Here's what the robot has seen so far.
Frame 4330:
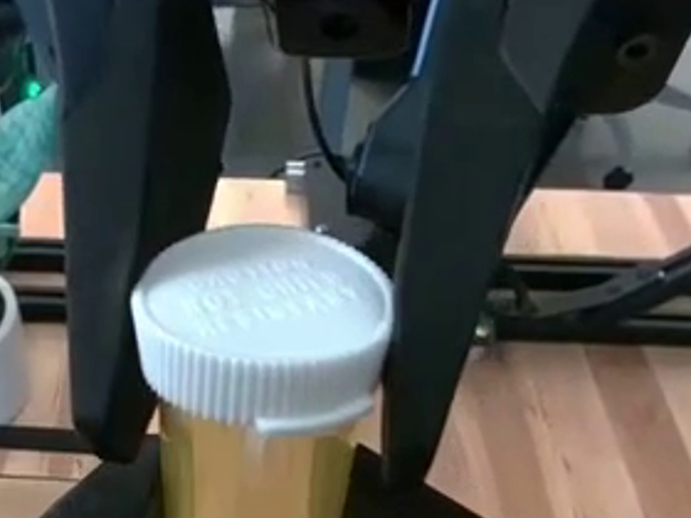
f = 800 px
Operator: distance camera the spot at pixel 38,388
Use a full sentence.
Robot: The camera is separated from the spot at pixel 38,388 by 52.7 cm.
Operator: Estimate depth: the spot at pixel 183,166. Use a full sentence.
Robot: The depth of the spot at pixel 183,166 is 11.0 cm.
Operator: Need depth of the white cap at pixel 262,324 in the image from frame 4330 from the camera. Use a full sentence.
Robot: From where the picture was taken, the white cap at pixel 262,324 in the image from frame 4330 is about 8.3 cm away.
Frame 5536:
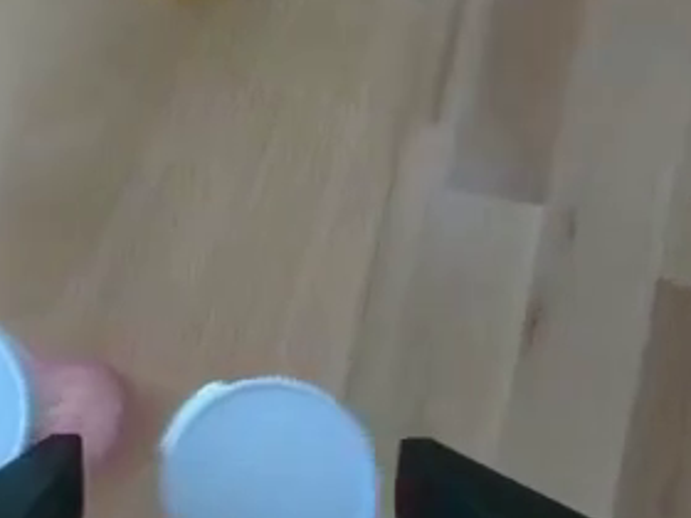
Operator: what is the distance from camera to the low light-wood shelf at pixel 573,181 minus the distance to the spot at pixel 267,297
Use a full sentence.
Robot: Relative to the spot at pixel 267,297, the low light-wood shelf at pixel 573,181 is further back by 16.9 cm.
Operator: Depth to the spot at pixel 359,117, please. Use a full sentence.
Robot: As far as I can tell, the spot at pixel 359,117 is 16.6 cm from the camera.
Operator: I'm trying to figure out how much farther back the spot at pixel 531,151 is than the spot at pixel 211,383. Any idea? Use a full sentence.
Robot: Along the optical axis, the spot at pixel 531,151 lies beyond the spot at pixel 211,383 by 17.3 cm.
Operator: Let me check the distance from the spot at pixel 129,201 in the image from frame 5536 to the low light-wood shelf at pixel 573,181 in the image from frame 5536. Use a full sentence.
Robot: The direct distance between the spot at pixel 129,201 in the image from frame 5536 and the low light-wood shelf at pixel 573,181 in the image from frame 5536 works out to 21.2 cm.
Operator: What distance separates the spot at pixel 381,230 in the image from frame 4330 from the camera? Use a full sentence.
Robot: The spot at pixel 381,230 in the image from frame 4330 sits 56.1 cm from the camera.
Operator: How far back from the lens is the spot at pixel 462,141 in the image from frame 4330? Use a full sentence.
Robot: Measured from the camera, the spot at pixel 462,141 in the image from frame 4330 is 9.5 cm away.
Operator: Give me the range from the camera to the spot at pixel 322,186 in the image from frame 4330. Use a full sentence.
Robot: The spot at pixel 322,186 in the image from frame 4330 has a depth from the camera of 68.8 cm.
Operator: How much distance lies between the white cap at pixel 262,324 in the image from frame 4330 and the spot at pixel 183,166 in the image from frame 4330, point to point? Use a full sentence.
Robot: distance from the white cap at pixel 262,324 in the image from frame 4330 to the spot at pixel 183,166 in the image from frame 4330 is roughly 3.6 cm
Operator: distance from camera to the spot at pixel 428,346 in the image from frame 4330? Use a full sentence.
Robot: The spot at pixel 428,346 in the image from frame 4330 lies at roughly 9.2 cm from the camera.
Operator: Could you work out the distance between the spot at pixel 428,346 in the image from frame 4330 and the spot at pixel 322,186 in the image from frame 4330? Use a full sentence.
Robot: The actual distance between the spot at pixel 428,346 in the image from frame 4330 and the spot at pixel 322,186 in the image from frame 4330 is close to 60.2 cm.
